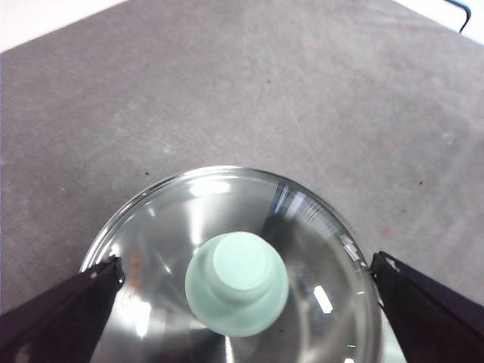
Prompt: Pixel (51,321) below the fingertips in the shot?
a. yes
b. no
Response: a

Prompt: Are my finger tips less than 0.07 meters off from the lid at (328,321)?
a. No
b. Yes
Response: a

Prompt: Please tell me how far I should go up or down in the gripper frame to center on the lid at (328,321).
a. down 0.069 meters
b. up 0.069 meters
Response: a

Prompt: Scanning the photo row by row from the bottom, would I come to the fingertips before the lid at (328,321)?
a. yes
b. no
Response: b

